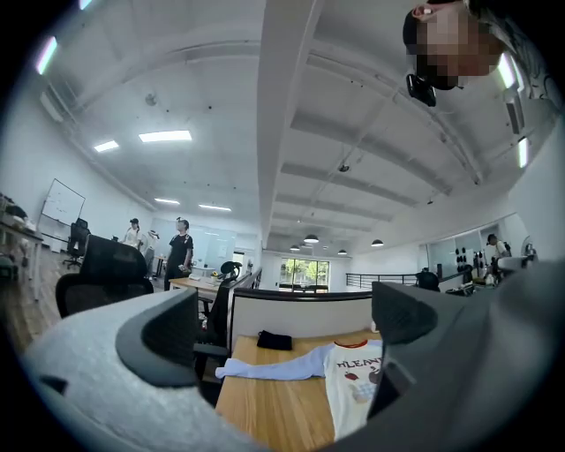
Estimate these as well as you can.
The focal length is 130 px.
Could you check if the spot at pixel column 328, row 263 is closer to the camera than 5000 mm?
Nope
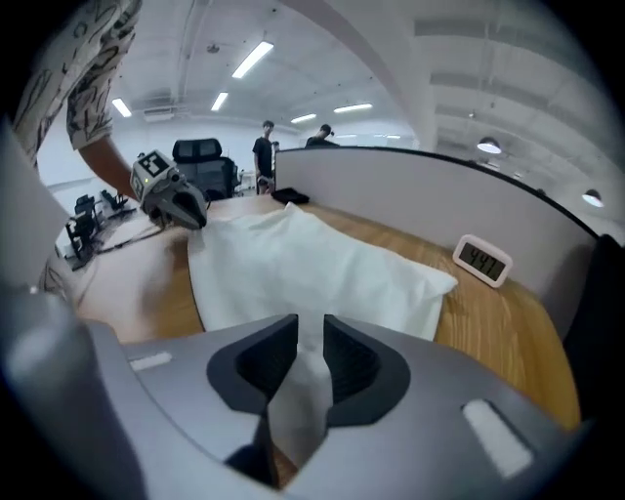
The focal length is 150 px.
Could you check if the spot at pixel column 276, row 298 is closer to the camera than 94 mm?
Nope
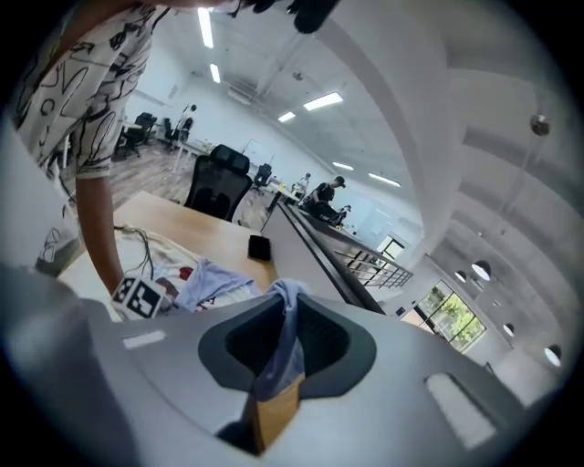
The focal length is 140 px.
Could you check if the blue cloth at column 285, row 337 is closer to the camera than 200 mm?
Yep
